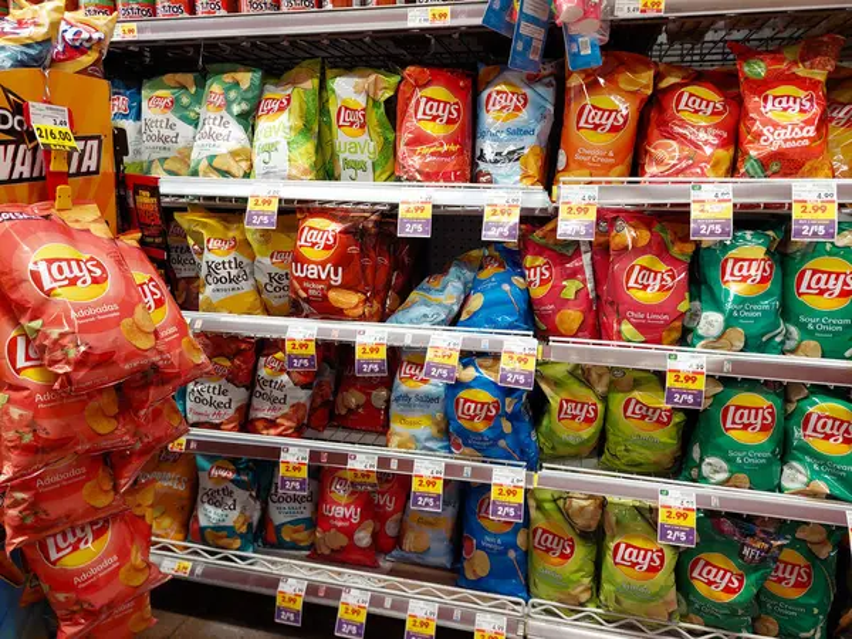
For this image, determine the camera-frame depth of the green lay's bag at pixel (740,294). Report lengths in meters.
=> It's about 1.79 metres away.
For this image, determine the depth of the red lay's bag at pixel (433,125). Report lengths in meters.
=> It's about 1.94 metres away.
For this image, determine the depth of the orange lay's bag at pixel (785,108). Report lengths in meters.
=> It's about 1.75 metres away.
